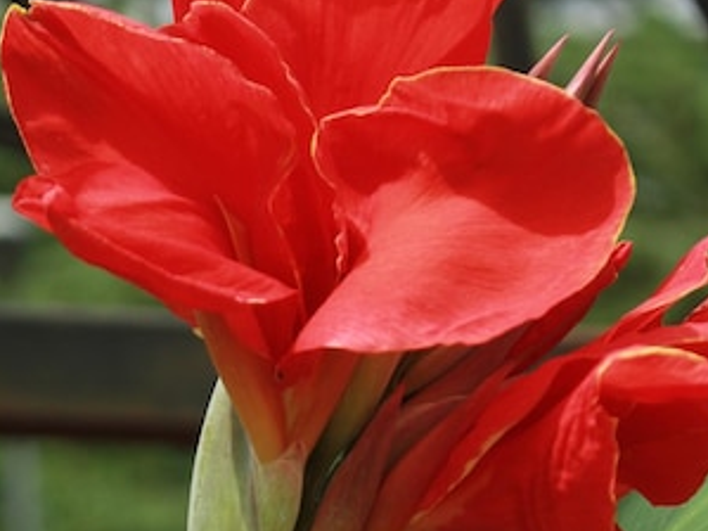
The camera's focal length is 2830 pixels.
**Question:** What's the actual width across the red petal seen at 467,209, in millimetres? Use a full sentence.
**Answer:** The red petal seen at 467,209 is roughly 58 mm across.

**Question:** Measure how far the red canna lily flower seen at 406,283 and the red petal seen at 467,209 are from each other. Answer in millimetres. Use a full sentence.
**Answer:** A string stretched from the red canna lily flower seen at 406,283 to the red petal seen at 467,209 would measure 22 mm.

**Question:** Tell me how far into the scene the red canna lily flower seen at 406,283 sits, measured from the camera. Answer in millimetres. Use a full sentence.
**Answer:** From where the picture was taken, the red canna lily flower seen at 406,283 is about 601 mm away.

